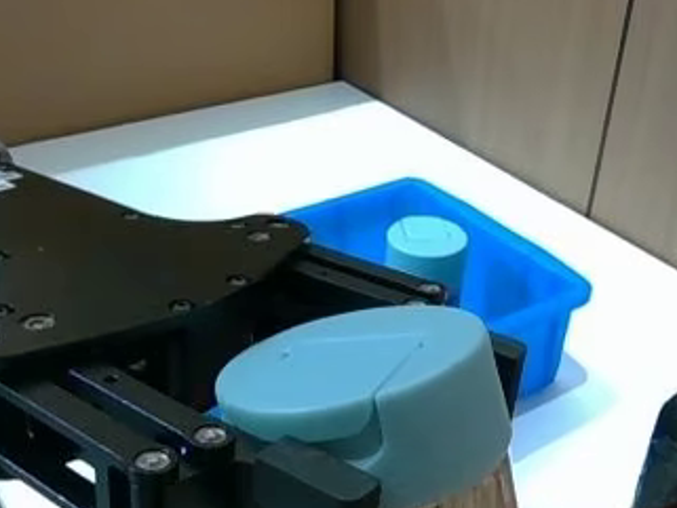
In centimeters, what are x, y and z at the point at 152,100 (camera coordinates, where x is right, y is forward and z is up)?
(-18.5, 85.4, 15.3)

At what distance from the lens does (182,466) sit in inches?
4.88

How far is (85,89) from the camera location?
812 mm

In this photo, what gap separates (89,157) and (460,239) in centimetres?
42.3

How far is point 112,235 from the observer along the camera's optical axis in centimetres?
18.7

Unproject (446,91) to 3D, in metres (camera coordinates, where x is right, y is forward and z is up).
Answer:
(0.106, 0.820, 0.159)

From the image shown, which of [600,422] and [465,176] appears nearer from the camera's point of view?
[600,422]

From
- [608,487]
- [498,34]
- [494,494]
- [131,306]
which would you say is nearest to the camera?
[494,494]

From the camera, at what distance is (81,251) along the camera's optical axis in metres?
0.176

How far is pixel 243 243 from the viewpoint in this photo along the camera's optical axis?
7.51 inches

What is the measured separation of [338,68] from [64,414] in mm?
871

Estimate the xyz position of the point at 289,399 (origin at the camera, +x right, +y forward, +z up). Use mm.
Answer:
(-8, 135, -24)

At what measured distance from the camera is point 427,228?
0.509 metres

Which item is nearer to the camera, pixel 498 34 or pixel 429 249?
pixel 429 249

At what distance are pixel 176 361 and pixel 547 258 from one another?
38.7 centimetres

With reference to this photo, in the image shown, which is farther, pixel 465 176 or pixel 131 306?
pixel 465 176

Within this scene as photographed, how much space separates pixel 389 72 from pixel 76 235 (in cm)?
73.6

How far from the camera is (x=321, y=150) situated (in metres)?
0.804

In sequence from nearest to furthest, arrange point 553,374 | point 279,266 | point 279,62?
point 279,266, point 553,374, point 279,62

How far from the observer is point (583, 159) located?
69.3cm

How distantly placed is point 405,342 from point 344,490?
0.093ft

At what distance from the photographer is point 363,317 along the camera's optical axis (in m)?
0.164

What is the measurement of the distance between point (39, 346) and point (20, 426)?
0.014 metres
